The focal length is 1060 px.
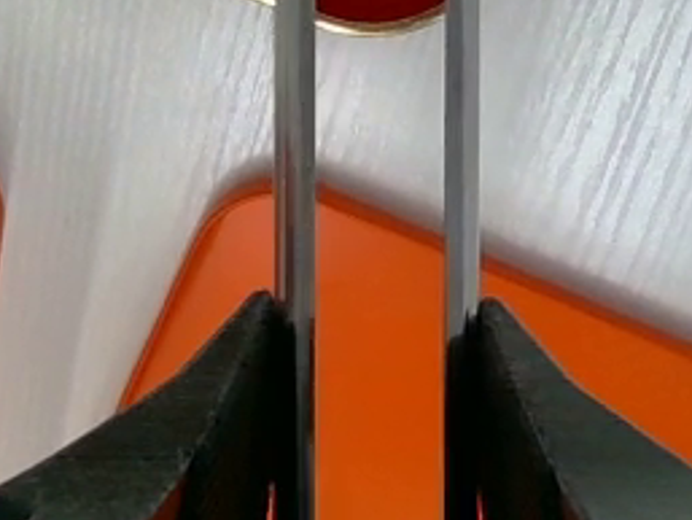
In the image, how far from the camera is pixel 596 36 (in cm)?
23.6

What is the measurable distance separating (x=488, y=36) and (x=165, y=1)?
2.91 inches

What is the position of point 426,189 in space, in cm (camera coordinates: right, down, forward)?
(2.0, -1.7, 25.7)

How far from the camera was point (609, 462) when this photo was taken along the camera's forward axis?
0.289 ft

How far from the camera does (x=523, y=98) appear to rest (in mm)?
244

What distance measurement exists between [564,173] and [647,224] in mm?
26

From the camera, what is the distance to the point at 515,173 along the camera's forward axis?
0.832 feet

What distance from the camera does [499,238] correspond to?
0.262 meters

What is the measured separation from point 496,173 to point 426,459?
3.40 inches

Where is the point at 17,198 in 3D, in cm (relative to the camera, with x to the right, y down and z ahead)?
(-8.1, -1.6, 26.3)

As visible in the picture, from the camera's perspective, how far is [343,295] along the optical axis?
26.8 cm

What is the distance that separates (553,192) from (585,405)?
0.158 meters

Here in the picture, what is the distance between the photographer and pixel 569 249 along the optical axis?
0.262 metres

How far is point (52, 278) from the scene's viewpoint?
10.78 inches

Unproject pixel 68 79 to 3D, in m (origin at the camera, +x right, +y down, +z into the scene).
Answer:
(-0.065, -0.043, 0.248)

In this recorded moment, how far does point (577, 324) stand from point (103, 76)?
5.20 inches

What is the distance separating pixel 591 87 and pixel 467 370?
5.22 inches

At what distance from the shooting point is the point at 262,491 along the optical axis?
0.114m
